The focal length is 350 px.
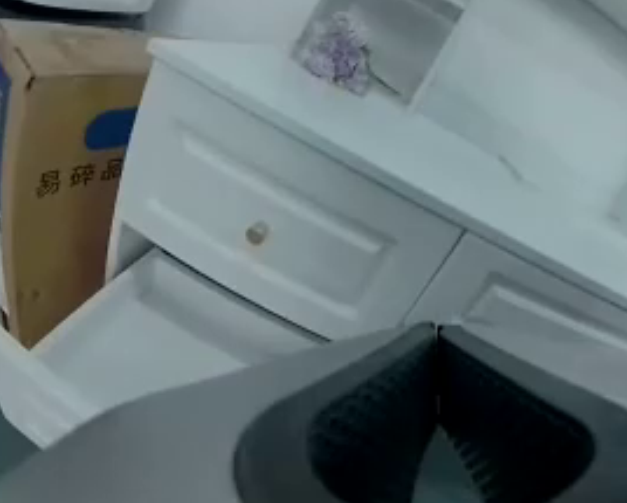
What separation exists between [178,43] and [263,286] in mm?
300

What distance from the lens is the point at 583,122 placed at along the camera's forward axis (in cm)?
71.4

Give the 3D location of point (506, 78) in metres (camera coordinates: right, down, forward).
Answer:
(0.474, -0.429, 0.721)

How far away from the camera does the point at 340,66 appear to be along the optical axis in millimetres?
569

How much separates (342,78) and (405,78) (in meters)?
0.31

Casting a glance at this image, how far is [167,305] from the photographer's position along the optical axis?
62.6cm

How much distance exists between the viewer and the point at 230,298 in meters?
0.60

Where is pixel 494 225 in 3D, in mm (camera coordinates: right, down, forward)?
(185, -21, 335)

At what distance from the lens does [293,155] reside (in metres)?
0.36

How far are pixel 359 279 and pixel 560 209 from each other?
48.1 centimetres

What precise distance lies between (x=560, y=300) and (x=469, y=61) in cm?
66.2

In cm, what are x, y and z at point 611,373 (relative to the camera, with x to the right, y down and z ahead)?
(6.0, 3.1, 6.0)

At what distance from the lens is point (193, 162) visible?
39.6 centimetres

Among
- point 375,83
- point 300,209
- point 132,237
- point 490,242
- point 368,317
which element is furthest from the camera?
point 375,83

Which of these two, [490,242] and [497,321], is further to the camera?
[497,321]

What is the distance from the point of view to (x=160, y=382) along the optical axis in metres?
0.54

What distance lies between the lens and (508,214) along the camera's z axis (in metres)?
0.40

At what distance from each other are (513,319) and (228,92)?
0.41 metres

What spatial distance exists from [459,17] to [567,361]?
67.1cm

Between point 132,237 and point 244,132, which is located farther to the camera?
point 132,237

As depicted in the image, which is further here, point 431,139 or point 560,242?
point 431,139

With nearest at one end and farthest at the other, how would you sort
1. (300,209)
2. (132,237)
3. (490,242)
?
(490,242) < (300,209) < (132,237)

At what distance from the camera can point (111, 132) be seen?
494mm
